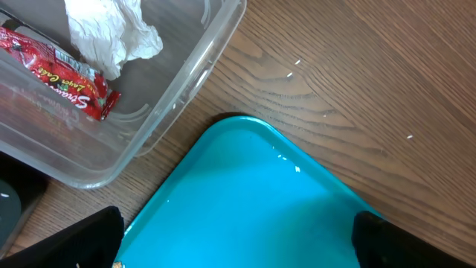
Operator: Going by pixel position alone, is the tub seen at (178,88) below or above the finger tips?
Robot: Above
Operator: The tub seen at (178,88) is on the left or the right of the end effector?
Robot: Left
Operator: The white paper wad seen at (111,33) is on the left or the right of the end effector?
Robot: Left
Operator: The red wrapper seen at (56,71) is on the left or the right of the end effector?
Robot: Left
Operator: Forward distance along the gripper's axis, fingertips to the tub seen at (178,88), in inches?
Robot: Approx. 2.4 inches
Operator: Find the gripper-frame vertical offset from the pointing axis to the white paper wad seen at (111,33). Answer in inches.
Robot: Up: 2.4 inches
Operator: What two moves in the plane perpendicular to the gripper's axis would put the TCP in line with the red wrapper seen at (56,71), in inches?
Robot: Left: 5.6 inches and up: 1.4 inches
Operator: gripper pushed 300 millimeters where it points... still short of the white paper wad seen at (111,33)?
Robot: No
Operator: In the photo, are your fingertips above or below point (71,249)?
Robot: Above
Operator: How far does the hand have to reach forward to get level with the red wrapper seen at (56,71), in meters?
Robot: Approx. 0.121 meters
